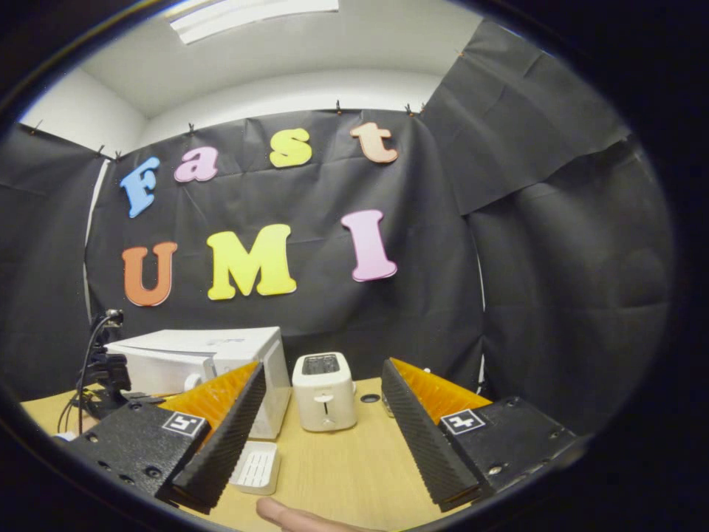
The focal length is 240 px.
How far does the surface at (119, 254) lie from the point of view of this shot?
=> 71.1 centimetres
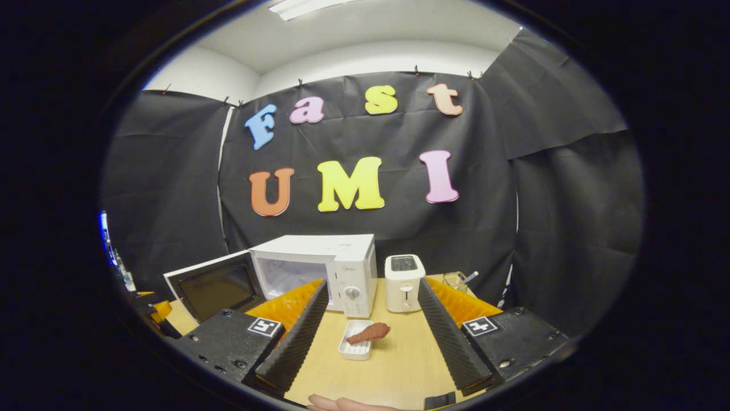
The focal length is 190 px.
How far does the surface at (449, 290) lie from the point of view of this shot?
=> 10.6 centimetres
